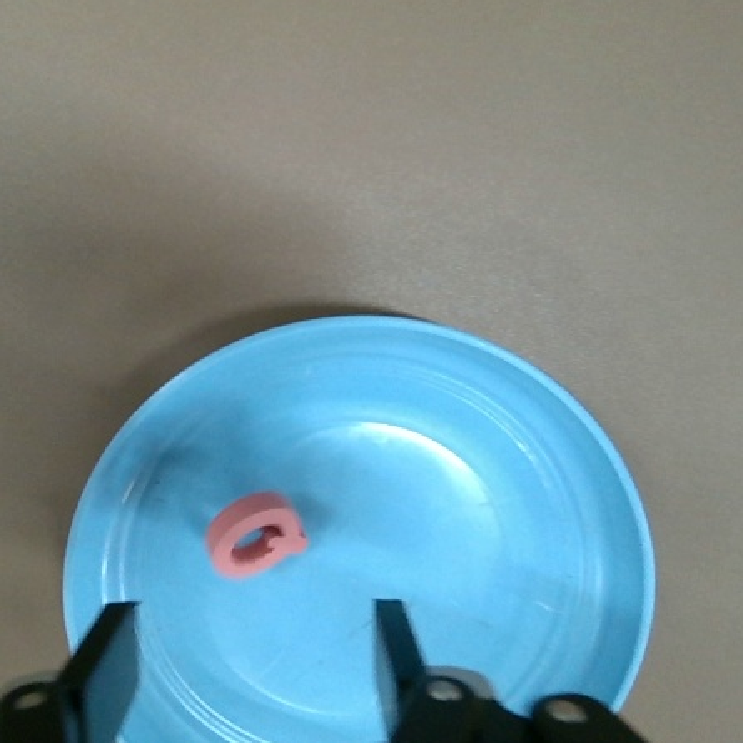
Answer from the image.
Prompt: What is the distance between the camera and the pinkish-red round letter at [254, 536]?
1: 230 mm
2: 1094 mm
3: 387 mm
4: 650 mm
Response: 1

